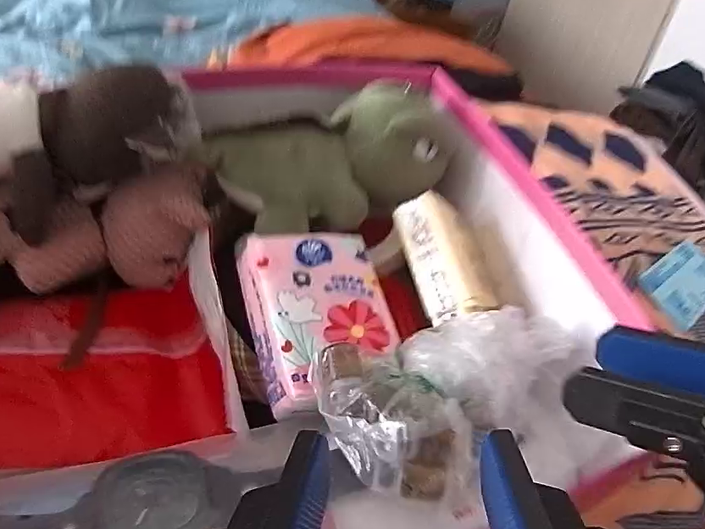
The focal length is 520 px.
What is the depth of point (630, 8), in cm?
154.7
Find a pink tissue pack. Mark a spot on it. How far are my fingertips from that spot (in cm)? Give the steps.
Where the fingertips would meet: pixel (406, 451), depth ≈ 13.1 cm
Pink tissue pack: pixel (311, 291), depth ≈ 20.5 cm
Forward = object depth − fingertip depth = 20.5 − 13.1 = 7.4 cm
Right of the fingertips ≈ -3.8 cm
Down from the fingertips ≈ -4.4 cm
Distance = √(forward² + right² + down²) = √(7.4² + (-3.8)² + (-4.4)²) = 9.4 cm
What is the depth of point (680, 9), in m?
1.38
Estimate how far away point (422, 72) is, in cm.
28.2
